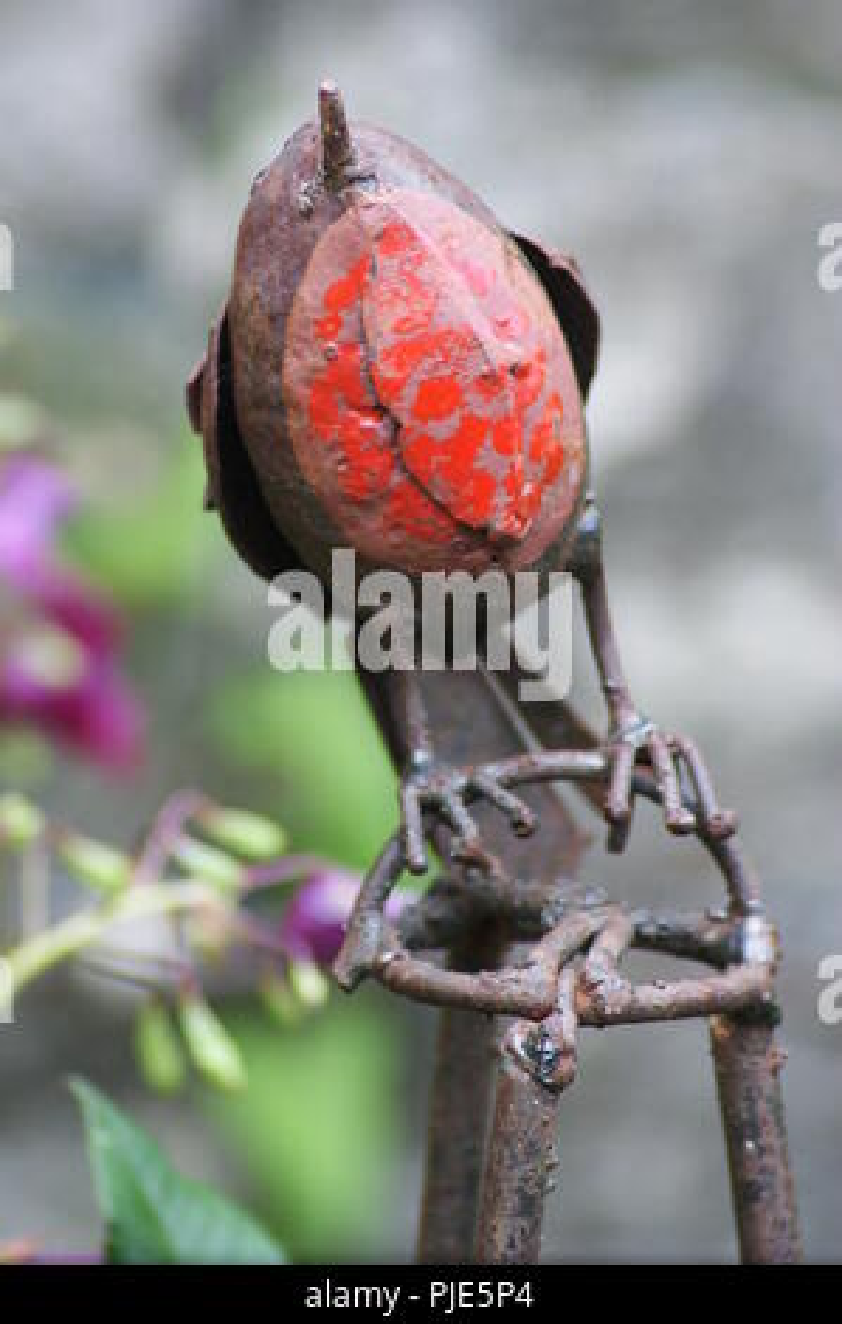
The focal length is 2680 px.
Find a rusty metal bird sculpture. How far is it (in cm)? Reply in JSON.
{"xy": [421, 449], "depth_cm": 51.6}
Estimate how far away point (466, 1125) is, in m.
0.58
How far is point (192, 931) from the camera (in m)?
0.65
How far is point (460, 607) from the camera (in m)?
0.54
